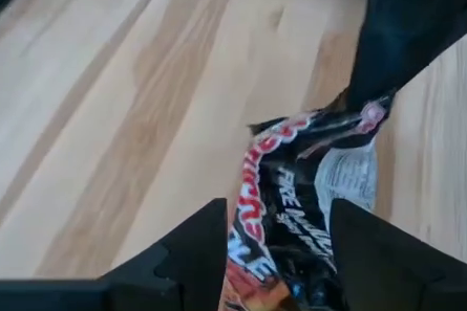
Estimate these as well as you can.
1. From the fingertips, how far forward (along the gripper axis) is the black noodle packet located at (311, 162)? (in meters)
0.053 m
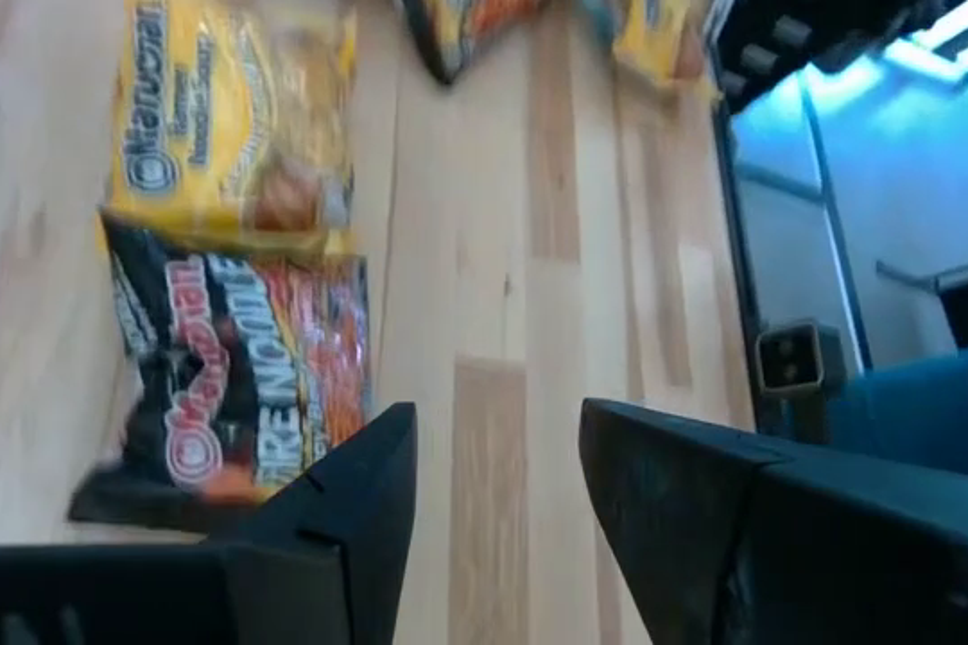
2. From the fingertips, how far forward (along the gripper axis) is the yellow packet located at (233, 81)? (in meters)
0.210 m
